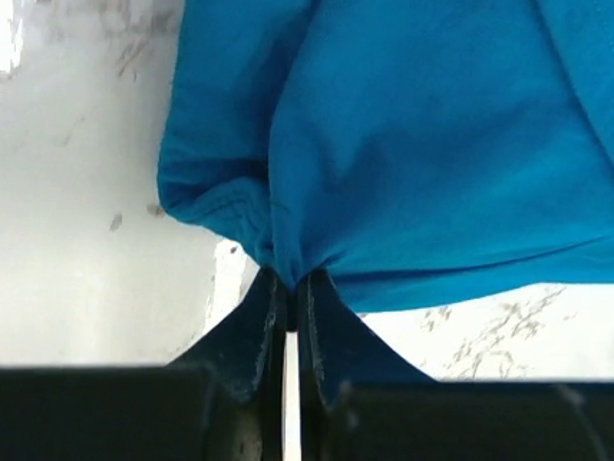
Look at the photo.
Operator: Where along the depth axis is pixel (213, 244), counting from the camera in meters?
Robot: 0.17 metres
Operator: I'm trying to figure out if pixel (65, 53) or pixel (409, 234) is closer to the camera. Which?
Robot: Pixel (65, 53)
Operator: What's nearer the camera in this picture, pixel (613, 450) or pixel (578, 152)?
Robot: Pixel (613, 450)
